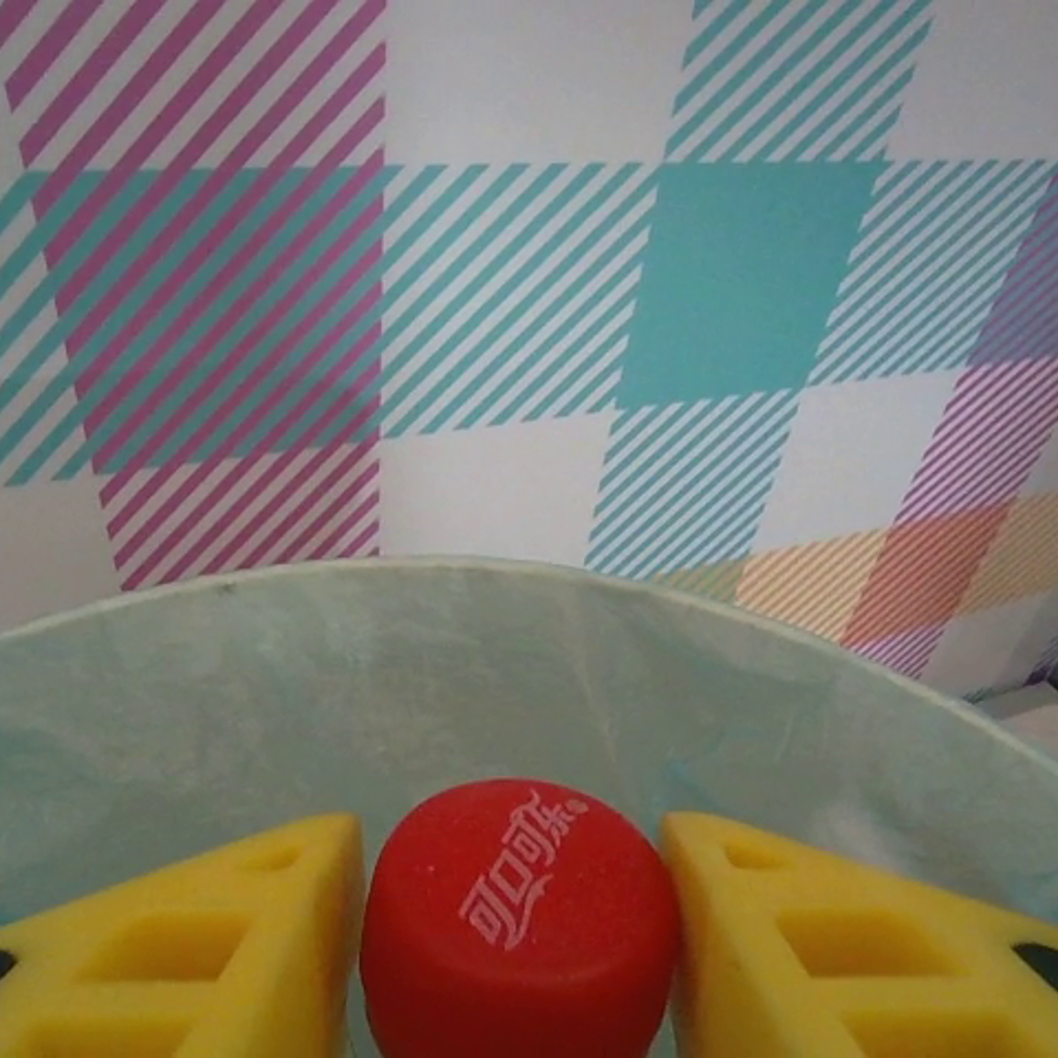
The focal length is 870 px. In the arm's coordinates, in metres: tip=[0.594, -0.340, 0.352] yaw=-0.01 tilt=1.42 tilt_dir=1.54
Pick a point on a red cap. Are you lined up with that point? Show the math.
Red cap: pixel (516, 915)
Where the gripper would land if it went straight down: (510, 859)
Error right in the picture: about -0.001 m
Error up in the picture: about -0.014 m
Picture right, in the arm's axes = (cos(yaw), sin(yaw)) = (cos(-0.01), sin(-0.01)) = (1.000, -0.010)
Picture up, in the arm's axes = (-sin(yaw), cos(yaw)) = (0.010, 1.000)
Move = error right * picture right + error up * picture up = -0.001 * (1.000, -0.010) + (-0.014) * (0.010, 1.000) = (-0.001, -0.014) m
Target = tip + move = (0.594, -0.340) + (-0.001, -0.014) = (0.593, -0.354) m
Length of the move = sqrt((-0.001)^2 + (-0.014)^2) = 0.014 m
Lined up (within 0.02 m)? 0.014 < 0.02, so yes
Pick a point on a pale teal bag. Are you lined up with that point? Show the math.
Pale teal bag: pixel (472, 662)
Where the gripper would land if it went straight down: (510, 859)
Error right in the picture: about -0.002 m
Error up in the picture: about 0.072 m
Picture right, in the arm's axes = (cos(yaw), sin(yaw)) = (cos(-0.01), sin(-0.01)) = (1.000, -0.010)
Picture up, in the arm's axes = (-sin(yaw), cos(yaw)) = (0.010, 1.000)
Move = error right * picture right + error up * picture up = -0.002 * (1.000, -0.010) + 0.072 * (0.010, 1.000) = (-0.001, 0.072) m
Target = tip + move = (0.594, -0.340) + (-0.001, 0.072) = (0.593, -0.268) m
Length of the move = sqrt((-0.001)^2 + 0.072^2) = 0.072 m
Lined up (within 0.02 m)? 0.072 >= 0.02, so no
